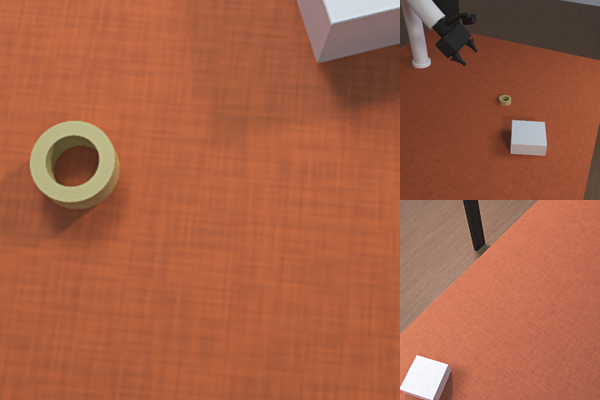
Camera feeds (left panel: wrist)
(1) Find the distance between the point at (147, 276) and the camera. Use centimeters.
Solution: 35.5 centimeters
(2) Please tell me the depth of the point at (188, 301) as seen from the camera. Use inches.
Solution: 13.8 inches
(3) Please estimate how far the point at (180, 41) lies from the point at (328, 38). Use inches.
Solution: 3.8 inches
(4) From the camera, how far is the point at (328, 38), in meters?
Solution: 0.353 meters
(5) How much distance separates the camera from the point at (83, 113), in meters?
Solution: 0.380 meters
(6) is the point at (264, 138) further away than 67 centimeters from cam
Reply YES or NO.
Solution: NO
